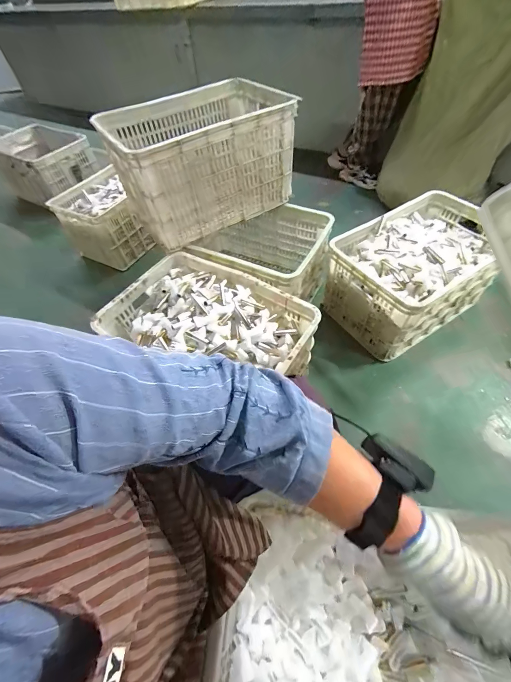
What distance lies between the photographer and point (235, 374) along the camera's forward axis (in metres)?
0.295

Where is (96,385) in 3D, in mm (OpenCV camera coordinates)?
(-101, 28, 181)

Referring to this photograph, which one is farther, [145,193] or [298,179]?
[298,179]

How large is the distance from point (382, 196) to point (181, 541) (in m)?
1.661

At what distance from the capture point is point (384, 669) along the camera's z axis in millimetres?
510

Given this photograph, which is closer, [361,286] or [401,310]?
[401,310]

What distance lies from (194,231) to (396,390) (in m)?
0.803

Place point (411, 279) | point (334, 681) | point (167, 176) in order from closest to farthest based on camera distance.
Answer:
point (334, 681) < point (167, 176) < point (411, 279)

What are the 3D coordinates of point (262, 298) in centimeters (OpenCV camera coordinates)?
(2.1, -12.2, 82.7)

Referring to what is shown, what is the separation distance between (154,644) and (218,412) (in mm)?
273

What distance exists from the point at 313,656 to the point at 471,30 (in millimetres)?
1799

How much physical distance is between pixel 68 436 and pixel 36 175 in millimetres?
1795

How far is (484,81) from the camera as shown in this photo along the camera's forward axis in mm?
1019

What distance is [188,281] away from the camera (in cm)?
86.3

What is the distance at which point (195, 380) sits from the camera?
0.264m

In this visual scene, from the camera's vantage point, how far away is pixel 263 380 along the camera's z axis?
32.0cm

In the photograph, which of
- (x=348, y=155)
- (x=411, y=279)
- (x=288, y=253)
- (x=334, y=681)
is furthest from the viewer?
(x=348, y=155)

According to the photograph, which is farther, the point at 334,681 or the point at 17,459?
the point at 334,681

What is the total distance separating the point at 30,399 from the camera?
151 millimetres

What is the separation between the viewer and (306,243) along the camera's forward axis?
1.112m

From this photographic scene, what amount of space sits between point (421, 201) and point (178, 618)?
124.8 centimetres

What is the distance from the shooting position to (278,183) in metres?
0.952

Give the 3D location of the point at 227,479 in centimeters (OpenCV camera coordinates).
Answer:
(-3.8, 18.9, 39.2)
